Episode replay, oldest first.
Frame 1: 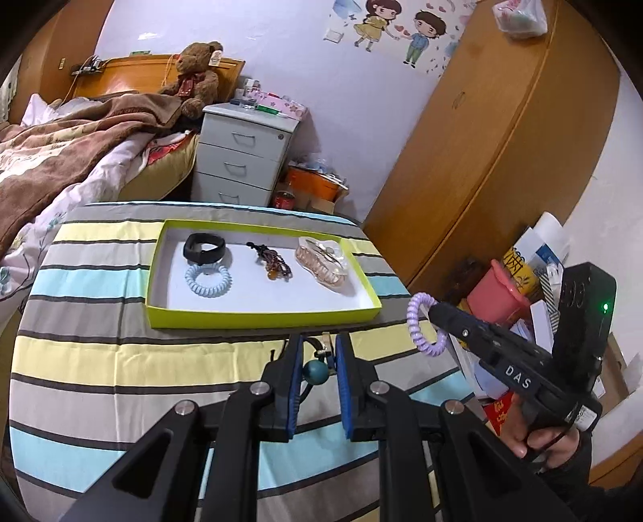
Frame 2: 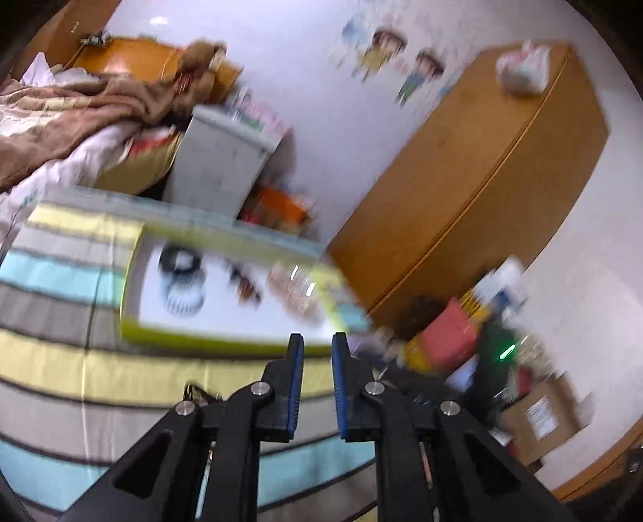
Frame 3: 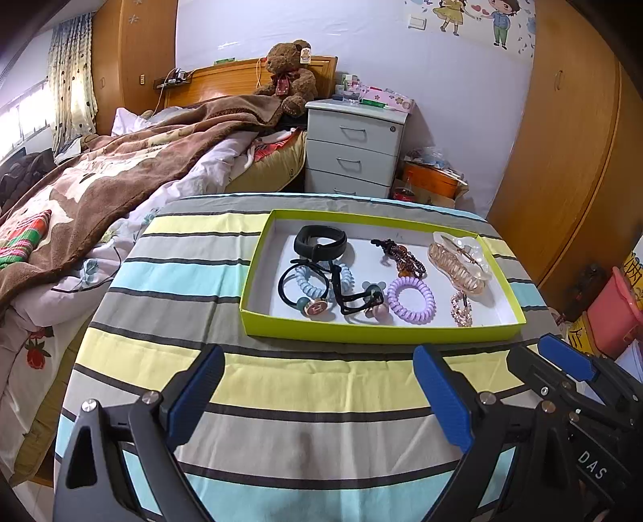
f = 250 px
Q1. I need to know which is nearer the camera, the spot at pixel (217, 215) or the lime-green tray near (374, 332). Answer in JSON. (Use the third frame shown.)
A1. {"answer": "lime-green tray near (374, 332)"}

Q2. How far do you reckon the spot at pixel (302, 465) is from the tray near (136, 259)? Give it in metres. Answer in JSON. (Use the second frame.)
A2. {"answer_m": 0.289}

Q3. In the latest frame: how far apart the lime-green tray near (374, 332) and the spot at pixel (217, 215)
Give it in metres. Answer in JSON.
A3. {"answer_m": 0.267}

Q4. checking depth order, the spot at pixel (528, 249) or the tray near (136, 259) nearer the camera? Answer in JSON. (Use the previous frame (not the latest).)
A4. {"answer": "tray near (136, 259)"}

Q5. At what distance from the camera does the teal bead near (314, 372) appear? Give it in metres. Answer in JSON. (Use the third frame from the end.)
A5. {"answer_m": 0.114}

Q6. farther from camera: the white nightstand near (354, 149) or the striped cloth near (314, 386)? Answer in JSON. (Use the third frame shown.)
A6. {"answer": "white nightstand"}

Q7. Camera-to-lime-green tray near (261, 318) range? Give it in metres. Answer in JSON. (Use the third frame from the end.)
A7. {"answer_m": 0.246}

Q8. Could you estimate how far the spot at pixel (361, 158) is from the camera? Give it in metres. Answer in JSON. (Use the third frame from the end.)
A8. {"answer_m": 1.373}

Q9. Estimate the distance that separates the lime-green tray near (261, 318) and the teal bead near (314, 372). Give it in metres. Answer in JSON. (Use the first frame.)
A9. {"answer_m": 0.143}

